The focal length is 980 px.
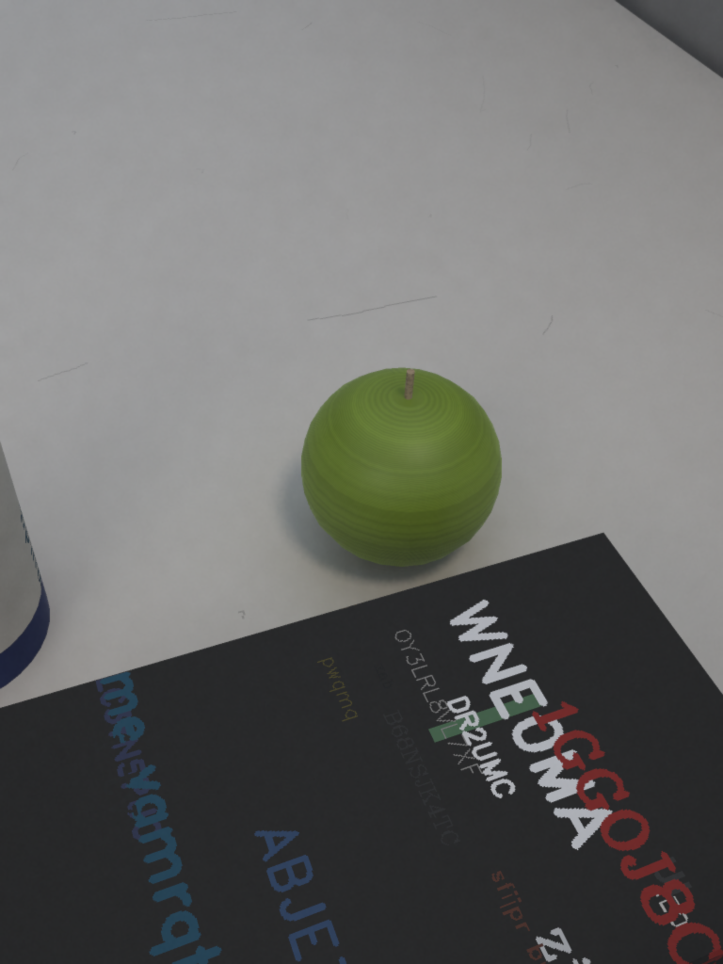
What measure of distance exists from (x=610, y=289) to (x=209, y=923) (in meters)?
0.350

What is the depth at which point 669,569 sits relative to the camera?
0.340m

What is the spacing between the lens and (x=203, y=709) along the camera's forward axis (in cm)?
22.3

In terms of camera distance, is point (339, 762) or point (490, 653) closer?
point (339, 762)

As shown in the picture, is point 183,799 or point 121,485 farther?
point 121,485

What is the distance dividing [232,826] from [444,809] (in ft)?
0.147

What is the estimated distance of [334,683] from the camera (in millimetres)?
229

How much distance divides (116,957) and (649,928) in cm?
10.3

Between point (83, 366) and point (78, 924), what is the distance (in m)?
0.257

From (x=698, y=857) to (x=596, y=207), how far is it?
0.378 meters

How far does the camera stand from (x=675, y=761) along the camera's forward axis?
0.219m

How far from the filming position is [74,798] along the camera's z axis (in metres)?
0.207

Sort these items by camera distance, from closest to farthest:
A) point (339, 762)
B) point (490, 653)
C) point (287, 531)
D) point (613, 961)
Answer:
point (613, 961) → point (339, 762) → point (490, 653) → point (287, 531)

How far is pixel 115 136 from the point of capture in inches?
21.21

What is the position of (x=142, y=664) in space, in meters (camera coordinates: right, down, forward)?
(-0.068, 0.056, 0.304)

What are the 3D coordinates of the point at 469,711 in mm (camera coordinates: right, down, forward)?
(25, 52, 225)

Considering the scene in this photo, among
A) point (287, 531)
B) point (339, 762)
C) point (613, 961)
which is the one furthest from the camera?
point (287, 531)

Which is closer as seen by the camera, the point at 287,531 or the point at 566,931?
the point at 566,931

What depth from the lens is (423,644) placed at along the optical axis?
0.780 ft

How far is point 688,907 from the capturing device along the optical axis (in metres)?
0.196

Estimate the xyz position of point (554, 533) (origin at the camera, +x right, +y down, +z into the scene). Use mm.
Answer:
(69, 18, 349)

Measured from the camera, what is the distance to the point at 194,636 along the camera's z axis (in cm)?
31.2

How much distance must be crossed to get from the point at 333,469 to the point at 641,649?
0.355 ft
